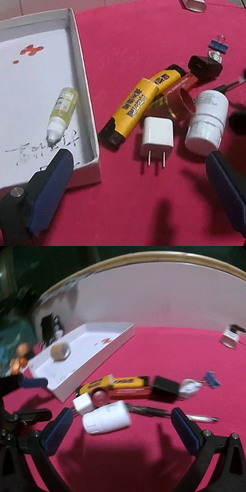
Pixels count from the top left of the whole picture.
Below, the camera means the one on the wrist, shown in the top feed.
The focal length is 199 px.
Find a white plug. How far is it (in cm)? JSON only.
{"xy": [157, 137], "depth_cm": 16.2}
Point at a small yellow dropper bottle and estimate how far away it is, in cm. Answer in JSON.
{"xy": [63, 113], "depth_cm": 17.7}
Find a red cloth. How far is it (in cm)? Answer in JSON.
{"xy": [141, 230], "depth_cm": 13.0}
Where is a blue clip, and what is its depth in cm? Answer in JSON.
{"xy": [219, 48], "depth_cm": 31.5}
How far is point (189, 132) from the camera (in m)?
0.170
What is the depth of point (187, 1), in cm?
43.8
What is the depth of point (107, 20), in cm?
36.9
